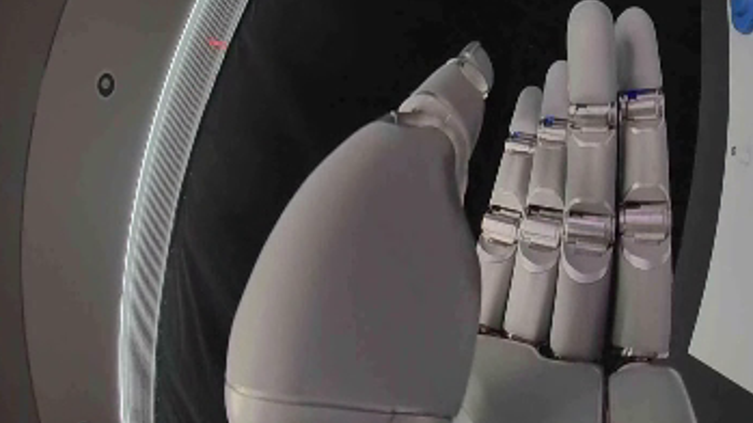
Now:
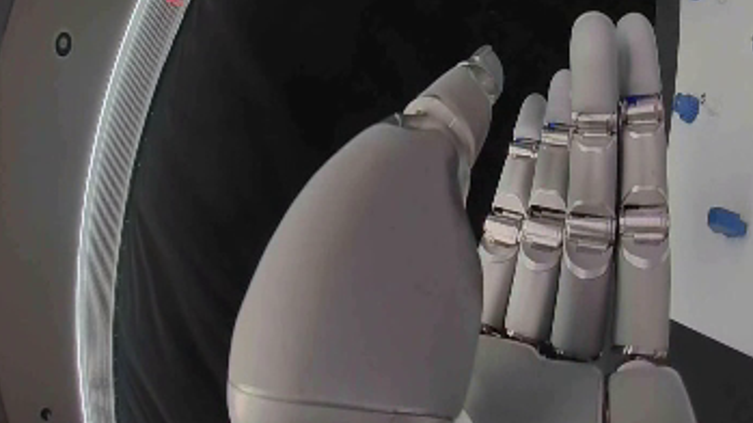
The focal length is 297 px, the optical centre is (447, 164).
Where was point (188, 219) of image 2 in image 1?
[231, 255]
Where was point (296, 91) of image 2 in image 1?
[337, 133]
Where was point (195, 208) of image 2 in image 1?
[238, 245]
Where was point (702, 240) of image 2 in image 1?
out of view
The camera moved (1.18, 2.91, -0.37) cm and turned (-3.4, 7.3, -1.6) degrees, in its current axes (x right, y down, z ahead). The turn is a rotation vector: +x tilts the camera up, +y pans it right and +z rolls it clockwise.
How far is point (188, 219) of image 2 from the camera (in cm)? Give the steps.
Same point in image 1: (231, 255)
Lens distortion: too large to triangulate
Depth by eye: about 62.5 cm
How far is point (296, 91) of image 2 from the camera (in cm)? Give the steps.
Same point in image 1: (337, 133)
Lens distortion: too large to triangulate
Depth by eye: about 62.6 cm
